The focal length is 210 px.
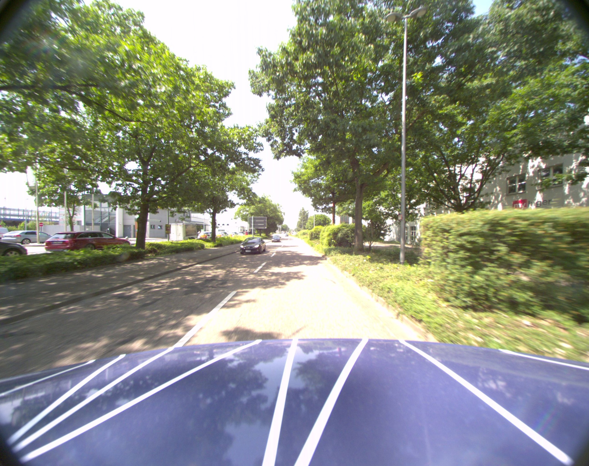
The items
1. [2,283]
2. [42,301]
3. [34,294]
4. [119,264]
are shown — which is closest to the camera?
[42,301]

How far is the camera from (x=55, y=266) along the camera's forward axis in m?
7.21

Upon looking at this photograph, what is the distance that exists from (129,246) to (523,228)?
18295 millimetres

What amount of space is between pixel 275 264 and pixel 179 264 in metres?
5.10

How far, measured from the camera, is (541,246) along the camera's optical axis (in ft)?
7.99

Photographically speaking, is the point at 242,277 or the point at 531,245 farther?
the point at 242,277

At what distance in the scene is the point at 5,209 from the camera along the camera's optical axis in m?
47.1

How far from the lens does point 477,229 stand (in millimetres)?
2842

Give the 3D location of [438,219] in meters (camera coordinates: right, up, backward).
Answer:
(24.40, 2.78, -35.26)

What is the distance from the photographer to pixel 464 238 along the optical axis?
2.91m

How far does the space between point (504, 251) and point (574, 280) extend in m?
0.68

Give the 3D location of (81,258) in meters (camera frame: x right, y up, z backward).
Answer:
(-8.77, -0.96, -8.45)

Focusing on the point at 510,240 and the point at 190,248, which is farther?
the point at 190,248

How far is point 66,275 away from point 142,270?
2288 mm

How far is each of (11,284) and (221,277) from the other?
5.93 m

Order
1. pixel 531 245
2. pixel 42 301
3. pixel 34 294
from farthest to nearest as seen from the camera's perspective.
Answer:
pixel 34 294
pixel 42 301
pixel 531 245

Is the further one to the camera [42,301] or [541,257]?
[42,301]

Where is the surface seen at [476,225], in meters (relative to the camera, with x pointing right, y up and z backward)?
(2.63, 0.15, -3.00)

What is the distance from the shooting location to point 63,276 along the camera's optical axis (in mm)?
7550

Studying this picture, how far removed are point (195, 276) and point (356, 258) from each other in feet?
24.1

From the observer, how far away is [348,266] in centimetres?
848

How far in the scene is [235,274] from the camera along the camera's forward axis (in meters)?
8.78

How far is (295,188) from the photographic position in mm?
22291
